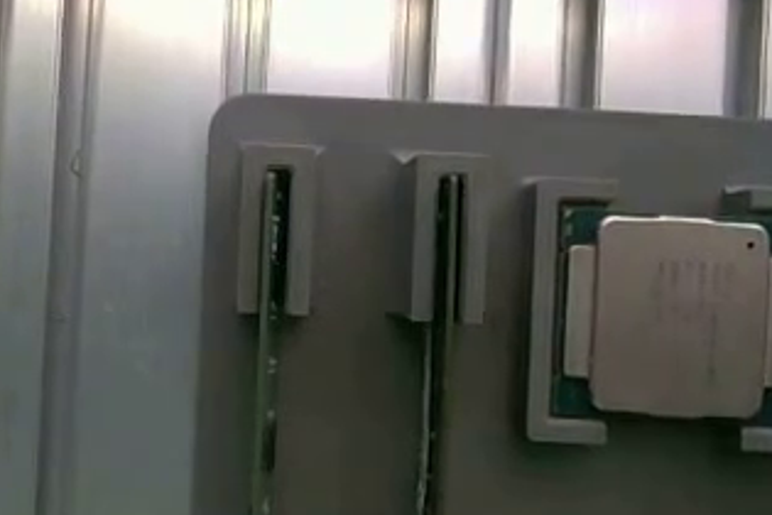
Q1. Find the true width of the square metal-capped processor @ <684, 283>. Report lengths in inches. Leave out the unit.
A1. 1.5

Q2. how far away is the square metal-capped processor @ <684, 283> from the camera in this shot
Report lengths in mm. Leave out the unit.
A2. 209

